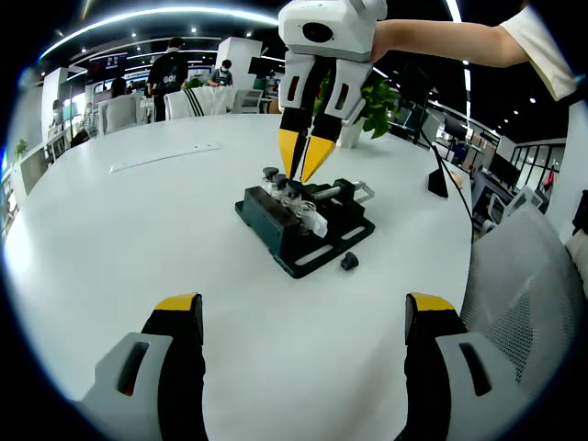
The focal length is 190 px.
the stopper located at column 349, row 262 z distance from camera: 20cm.
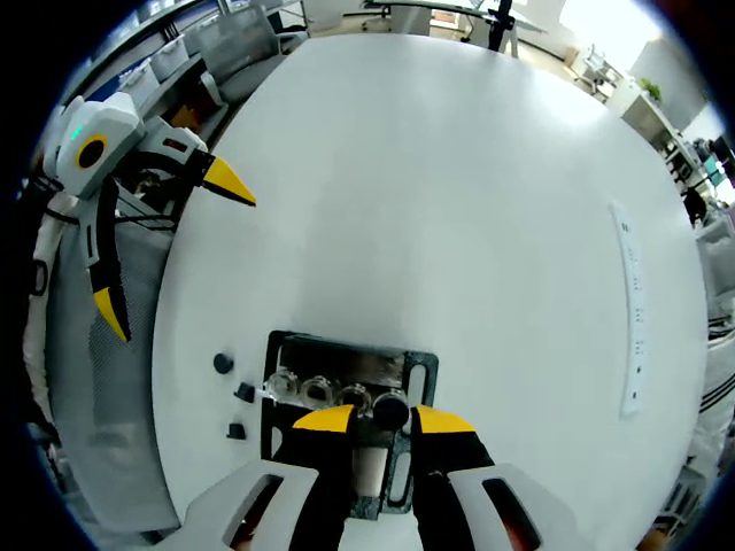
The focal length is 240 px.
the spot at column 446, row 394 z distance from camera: 18cm.
